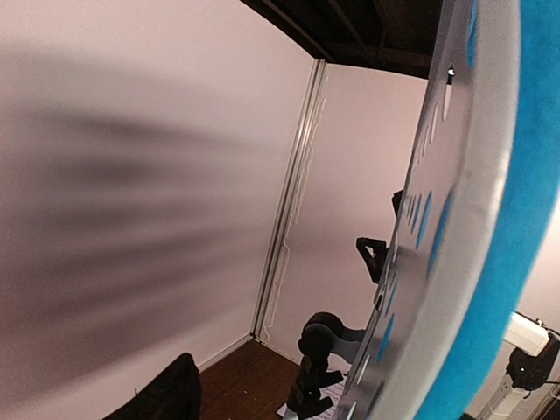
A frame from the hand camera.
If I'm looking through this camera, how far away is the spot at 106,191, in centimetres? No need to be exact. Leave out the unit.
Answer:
41
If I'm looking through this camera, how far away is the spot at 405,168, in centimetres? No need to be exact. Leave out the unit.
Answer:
73
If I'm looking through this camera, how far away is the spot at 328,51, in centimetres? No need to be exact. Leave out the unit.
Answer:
340
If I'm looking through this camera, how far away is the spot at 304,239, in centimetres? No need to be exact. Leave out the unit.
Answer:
91
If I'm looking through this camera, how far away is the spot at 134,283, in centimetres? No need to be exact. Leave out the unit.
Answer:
51
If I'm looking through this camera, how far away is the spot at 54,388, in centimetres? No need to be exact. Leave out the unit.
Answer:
37
